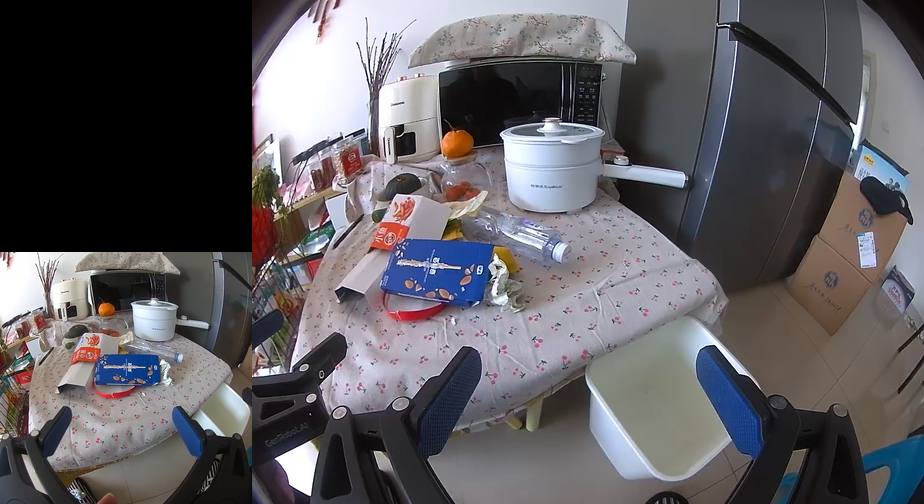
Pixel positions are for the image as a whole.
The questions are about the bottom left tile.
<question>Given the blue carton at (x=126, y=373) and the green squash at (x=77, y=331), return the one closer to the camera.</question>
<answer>The blue carton is in front.</answer>
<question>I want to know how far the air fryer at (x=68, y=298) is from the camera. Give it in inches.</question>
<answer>Approximately 22.0 in.</answer>
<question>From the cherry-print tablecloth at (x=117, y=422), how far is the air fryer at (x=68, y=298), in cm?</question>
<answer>approx 70.7 cm</answer>
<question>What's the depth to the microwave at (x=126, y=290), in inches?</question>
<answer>About 21.8 in from the camera.</answer>
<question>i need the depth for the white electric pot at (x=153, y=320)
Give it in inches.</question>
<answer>About 18.0 in from the camera.</answer>
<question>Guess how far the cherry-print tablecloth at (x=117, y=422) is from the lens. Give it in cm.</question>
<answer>Roughly 25.3 cm from the viewpoint.</answer>
